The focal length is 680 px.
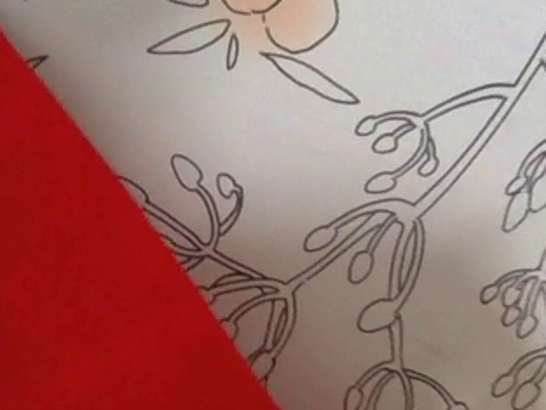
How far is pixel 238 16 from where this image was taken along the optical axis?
0.292 feet

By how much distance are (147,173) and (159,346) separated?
0.075 feet

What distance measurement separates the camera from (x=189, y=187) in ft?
0.299

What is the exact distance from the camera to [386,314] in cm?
9.3

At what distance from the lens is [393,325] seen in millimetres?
93

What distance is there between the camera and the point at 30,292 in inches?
3.45

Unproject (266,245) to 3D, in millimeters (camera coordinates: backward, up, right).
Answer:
(-92, -6, -1)

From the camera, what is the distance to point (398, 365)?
0.093m

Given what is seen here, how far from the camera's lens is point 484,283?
0.092 metres

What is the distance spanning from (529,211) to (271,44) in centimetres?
4.0

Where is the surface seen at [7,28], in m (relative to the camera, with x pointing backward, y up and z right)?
(-0.089, 0.022, -0.034)

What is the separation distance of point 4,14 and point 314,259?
0.051 metres

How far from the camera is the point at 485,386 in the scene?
0.094m

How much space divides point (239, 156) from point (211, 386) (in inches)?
1.20

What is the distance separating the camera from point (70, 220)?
0.087 meters

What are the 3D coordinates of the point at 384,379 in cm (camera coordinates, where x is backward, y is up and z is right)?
(-9.4, -2.4, 1.6)

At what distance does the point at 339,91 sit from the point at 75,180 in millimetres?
36

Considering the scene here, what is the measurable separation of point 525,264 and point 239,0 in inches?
2.01
